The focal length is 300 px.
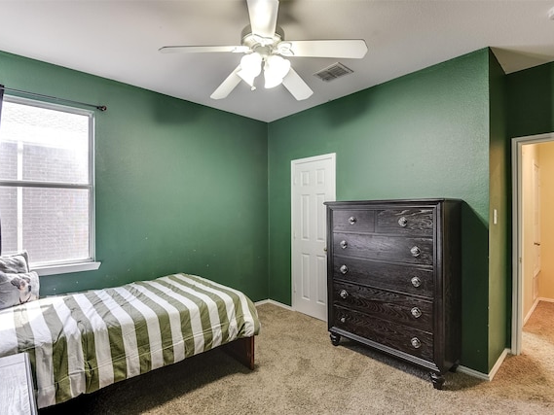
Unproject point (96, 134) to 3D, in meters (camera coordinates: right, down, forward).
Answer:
(-1.73, -0.70, 2.77)

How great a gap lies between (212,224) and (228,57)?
1933mm

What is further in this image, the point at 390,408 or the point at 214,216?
the point at 214,216

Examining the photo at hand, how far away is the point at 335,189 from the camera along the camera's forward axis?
3478mm

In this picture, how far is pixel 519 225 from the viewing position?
2.76 meters

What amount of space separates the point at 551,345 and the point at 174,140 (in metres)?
4.37

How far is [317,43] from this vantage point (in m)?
1.77

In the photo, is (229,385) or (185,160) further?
(185,160)

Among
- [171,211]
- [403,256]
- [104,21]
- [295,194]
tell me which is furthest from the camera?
[295,194]

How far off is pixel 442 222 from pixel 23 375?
2.51 meters

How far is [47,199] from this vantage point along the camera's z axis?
255 cm

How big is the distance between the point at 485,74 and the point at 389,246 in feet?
5.07

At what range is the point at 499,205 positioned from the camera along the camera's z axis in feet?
8.58

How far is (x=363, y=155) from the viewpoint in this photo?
3221 mm

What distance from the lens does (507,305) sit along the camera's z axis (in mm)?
2800

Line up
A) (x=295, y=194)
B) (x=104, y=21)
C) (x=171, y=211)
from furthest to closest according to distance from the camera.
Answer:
(x=295, y=194)
(x=171, y=211)
(x=104, y=21)

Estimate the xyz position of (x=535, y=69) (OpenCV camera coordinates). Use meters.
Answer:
(2.26, -1.21, 2.68)

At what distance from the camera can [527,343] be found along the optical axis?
3003mm

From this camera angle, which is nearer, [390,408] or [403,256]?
[390,408]

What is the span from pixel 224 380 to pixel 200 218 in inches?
72.2

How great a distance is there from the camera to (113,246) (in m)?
2.85

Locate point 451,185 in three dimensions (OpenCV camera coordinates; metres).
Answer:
(1.48, -0.19, 2.58)

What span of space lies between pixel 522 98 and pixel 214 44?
9.01ft
